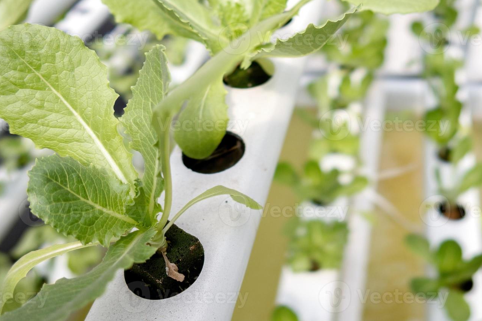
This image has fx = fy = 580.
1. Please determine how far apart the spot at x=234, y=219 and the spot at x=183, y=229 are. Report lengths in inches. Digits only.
1.4
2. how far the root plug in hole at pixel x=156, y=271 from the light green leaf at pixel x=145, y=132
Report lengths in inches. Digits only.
3.5
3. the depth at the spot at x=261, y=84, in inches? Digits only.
18.8
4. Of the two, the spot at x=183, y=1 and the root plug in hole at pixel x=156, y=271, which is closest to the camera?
root plug in hole at pixel x=156, y=271
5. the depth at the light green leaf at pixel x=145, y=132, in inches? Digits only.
14.3
